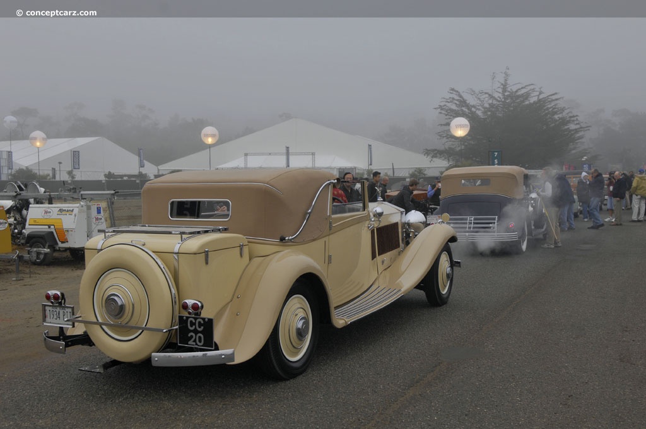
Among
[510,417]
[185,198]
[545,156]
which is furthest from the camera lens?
[545,156]

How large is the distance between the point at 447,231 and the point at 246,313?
12.4 ft

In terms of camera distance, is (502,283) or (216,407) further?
(502,283)

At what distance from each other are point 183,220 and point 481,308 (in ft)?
12.1

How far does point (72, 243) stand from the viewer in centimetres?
1112

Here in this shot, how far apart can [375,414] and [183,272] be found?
5.22 ft

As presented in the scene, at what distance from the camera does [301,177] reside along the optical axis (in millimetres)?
4961

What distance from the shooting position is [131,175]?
4266 cm

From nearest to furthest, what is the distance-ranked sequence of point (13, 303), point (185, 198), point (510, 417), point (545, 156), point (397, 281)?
point (510, 417) < point (185, 198) < point (397, 281) < point (13, 303) < point (545, 156)

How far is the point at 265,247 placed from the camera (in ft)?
14.8

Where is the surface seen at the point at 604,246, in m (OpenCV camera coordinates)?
(6.13, 0.71, 12.29)

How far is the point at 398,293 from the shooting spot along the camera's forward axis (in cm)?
581

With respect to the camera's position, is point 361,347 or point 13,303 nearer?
point 361,347

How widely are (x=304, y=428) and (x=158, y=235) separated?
175 cm

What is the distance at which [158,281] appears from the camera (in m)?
3.76

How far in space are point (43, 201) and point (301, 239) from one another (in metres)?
13.9

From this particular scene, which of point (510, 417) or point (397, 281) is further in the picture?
point (397, 281)

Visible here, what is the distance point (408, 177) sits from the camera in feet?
114

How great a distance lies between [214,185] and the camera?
15.6 feet

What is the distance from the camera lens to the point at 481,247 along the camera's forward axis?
37.6ft

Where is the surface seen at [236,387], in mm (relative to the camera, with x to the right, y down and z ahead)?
(-639, 1279, 4176)

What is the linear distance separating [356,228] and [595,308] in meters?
3.07

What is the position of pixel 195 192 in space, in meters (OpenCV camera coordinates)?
(-1.09, -0.19, 4.85)
